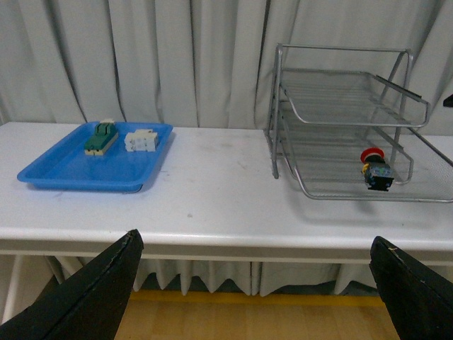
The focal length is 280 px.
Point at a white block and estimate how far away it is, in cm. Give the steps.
Location: (139, 140)
Edge pixels: (124, 140), (156, 140)
Size in the image = 156 - 124 = 32 px
True size ≈ 7.9 cm
Distance = focal length * true size / size in the image = 280 * 7.9 / 32 = 69.1 cm
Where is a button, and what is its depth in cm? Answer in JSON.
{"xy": [374, 171], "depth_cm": 43.9}
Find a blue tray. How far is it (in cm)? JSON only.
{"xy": [78, 171], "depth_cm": 62.6}
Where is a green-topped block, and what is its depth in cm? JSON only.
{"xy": [102, 137], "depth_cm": 70.9}
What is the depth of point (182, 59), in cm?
72.7
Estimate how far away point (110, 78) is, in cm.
76.7
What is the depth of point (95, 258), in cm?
8.1
